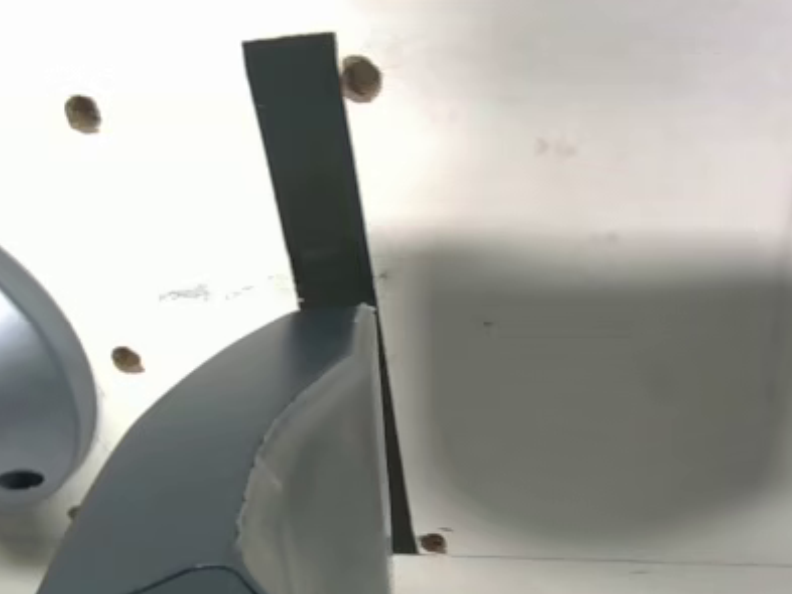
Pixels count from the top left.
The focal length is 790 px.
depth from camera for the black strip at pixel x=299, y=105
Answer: 168 mm
